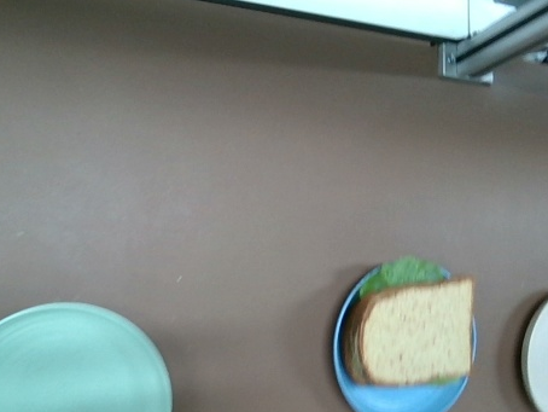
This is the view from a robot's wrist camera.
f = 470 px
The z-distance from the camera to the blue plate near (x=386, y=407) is 55.3 cm.
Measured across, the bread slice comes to 14.3 cm.
